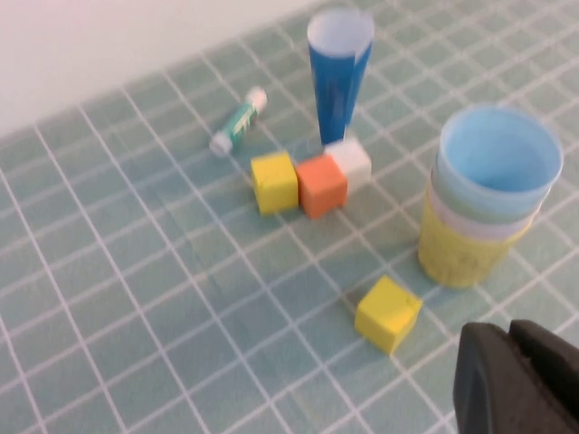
Question: Would the light blue cup at (499, 160) survive a crop that discards the right half of the image?
A: yes
B: no
Answer: B

Question: If the image were wrongly displayed as its mirror image, which way would one look from the orange cube at (322, 184) to find the light blue cup at (499, 160), left or right?
A: right
B: left
Answer: B

Question: The yellow cup at (455, 259) never gets reached by a sideways scan starting at the image centre if the scan goes which way, left or right?
A: right
B: left
Answer: B

Question: Say the yellow cup at (455, 259) is blown leftward. Does it drift toward the middle or the edge of the image?
A: the edge
B: the middle
Answer: B

